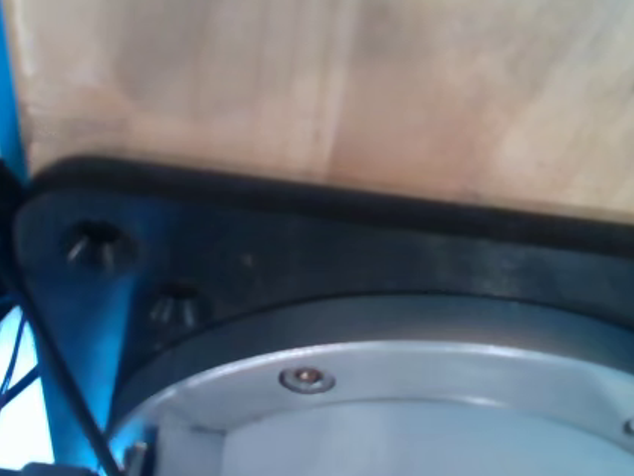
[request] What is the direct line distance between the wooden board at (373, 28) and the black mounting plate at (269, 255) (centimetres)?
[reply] The distance is about 3.7 centimetres.
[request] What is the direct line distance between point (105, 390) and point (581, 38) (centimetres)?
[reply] The distance is about 9.4 centimetres.
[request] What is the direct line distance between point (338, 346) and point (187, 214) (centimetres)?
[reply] The distance is about 3.0 centimetres.
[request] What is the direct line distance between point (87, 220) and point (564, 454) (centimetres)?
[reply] The distance is about 7.8 centimetres.
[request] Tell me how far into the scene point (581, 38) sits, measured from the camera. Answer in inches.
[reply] Looks like 4.2 inches.
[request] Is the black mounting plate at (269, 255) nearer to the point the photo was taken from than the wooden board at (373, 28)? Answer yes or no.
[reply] no
